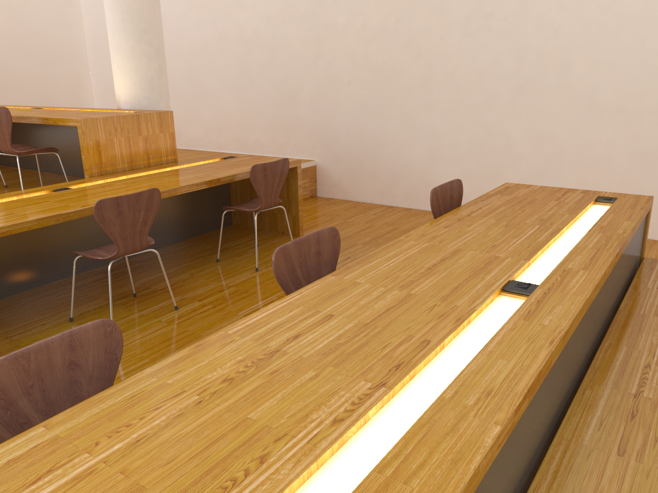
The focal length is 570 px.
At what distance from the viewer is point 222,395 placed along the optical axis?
47.1 inches

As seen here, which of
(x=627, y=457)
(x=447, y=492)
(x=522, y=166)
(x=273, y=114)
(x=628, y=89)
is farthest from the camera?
(x=273, y=114)

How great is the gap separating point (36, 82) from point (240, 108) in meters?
2.79

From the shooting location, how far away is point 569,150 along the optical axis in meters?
4.41

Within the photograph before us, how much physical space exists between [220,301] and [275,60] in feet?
11.0

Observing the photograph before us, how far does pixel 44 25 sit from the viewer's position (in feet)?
22.8

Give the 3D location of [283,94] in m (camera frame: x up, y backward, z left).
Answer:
(1.56, -5.82, 0.46)

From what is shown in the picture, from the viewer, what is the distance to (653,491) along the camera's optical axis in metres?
1.34

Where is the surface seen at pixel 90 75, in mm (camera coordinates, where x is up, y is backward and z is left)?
(2267, -7544, 3152)

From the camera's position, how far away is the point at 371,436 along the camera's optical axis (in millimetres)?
1089

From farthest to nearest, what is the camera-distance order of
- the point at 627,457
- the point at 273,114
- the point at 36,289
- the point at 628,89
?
the point at 273,114 > the point at 628,89 > the point at 36,289 > the point at 627,457

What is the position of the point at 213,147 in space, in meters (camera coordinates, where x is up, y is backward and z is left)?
(1.15, -6.60, 1.34)

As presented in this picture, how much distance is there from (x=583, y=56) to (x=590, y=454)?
3.54 meters

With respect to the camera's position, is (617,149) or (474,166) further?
(474,166)

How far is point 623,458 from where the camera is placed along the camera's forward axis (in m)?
1.46

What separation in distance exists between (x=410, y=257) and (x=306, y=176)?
378 centimetres

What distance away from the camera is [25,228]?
8.78 ft

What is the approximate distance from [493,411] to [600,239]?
136 cm

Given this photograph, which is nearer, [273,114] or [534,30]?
[534,30]

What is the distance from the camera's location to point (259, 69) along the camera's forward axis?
5.91 m

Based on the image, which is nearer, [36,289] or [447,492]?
[447,492]

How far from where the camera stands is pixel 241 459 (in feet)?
3.28

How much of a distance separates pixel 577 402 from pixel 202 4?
5786mm
